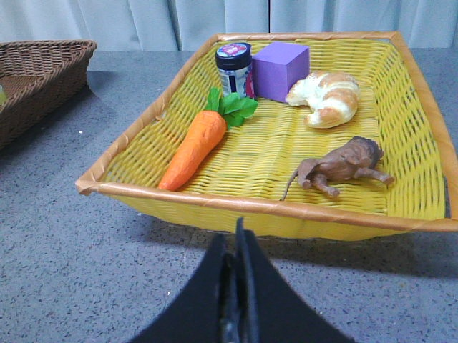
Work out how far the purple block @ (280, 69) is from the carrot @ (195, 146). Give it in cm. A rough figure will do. ~17 centimetres
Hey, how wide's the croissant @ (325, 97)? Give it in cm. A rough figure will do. ~9 centimetres
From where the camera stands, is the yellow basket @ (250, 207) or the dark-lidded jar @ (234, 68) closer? the yellow basket
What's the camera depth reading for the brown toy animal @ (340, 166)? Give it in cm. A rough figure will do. ~34 centimetres
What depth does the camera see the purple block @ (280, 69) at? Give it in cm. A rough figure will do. ~47 centimetres
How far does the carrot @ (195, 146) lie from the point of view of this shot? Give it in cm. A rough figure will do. ~38 centimetres
